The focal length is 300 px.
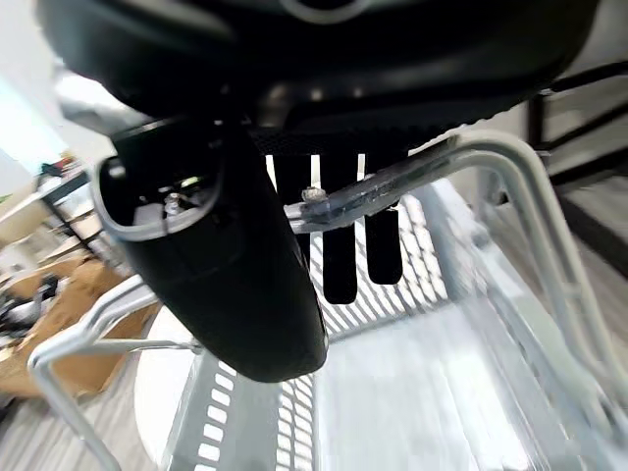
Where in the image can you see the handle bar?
(412, 171)

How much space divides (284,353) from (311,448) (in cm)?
36.2

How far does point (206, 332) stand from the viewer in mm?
68

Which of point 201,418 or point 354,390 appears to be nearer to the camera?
point 201,418

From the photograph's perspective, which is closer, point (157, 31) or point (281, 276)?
point (157, 31)

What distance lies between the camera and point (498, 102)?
55 mm

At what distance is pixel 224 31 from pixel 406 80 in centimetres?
3.0

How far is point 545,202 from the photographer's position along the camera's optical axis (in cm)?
11.0

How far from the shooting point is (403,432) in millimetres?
341

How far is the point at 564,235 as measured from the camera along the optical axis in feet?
0.398

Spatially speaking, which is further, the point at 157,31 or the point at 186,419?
the point at 186,419

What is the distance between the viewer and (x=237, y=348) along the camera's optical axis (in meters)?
0.073

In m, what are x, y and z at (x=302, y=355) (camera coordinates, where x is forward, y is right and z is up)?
(0.082, -0.003, -0.031)

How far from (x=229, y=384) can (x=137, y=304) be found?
0.563 ft

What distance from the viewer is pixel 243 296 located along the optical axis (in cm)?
6.3

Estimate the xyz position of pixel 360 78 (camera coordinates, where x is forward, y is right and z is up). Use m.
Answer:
(0.050, 0.008, 0.028)

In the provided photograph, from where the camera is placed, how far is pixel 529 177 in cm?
10.2

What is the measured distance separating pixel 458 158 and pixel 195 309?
0.273 ft
